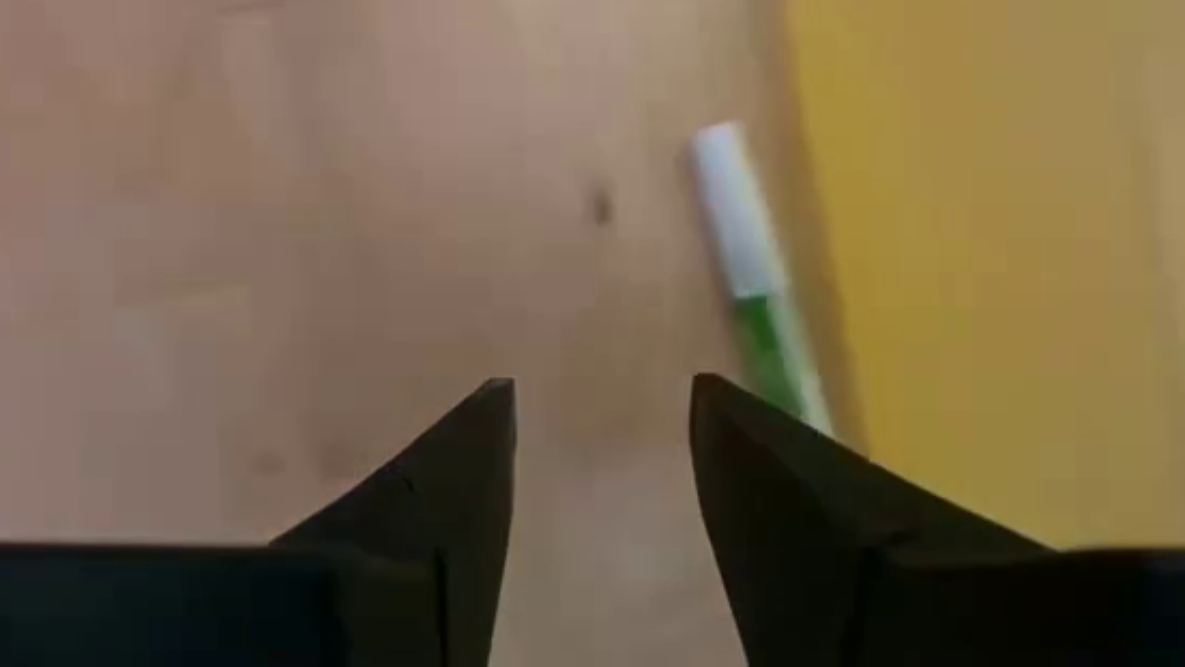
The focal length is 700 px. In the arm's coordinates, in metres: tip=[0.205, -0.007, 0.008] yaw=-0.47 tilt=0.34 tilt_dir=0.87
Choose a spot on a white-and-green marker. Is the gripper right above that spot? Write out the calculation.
White-and-green marker: at (752, 282)
Going straight down, the gripper lands at: (580, 383)
Error right in the picture ~ 0.033 m
Error up in the picture ~ 0.018 m
Picture right, in the arm's axes = (cos(yaw), sin(yaw)) = (cos(-0.47), sin(-0.47)) = (0.892, -0.453)
Picture up, in the arm's axes = (-sin(yaw), cos(yaw)) = (0.453, 0.892)
Move = error right * picture right + error up * picture up = 0.033 * (0.892, -0.453) + 0.018 * (0.453, 0.892) = (0.038, 0.001) m
Target = tip + move = (0.205, -0.007) + (0.038, 0.001) = (0.243, -0.006) m
Distance to move = sqrt(0.038**2 + 0.001**2) = 0.038 m
Lined up (within 0.02 m)? 0.038 >= 0.02, so no
